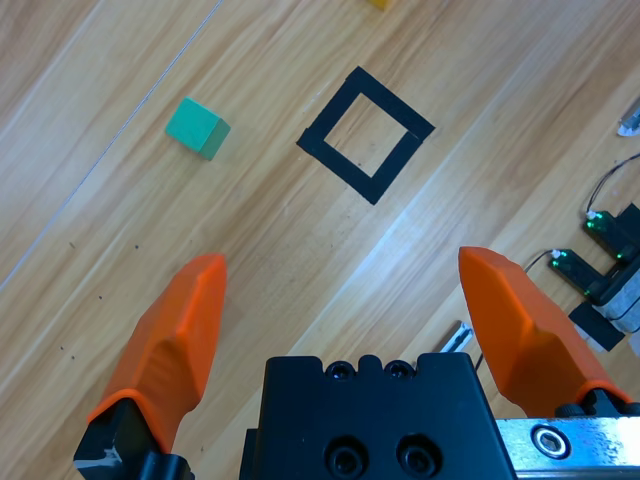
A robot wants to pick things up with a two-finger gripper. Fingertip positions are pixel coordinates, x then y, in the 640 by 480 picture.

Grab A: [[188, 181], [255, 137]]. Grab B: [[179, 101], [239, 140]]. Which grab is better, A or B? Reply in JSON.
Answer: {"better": "B", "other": "slips"}

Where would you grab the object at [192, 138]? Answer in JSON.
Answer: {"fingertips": [[169, 115], [233, 151]]}

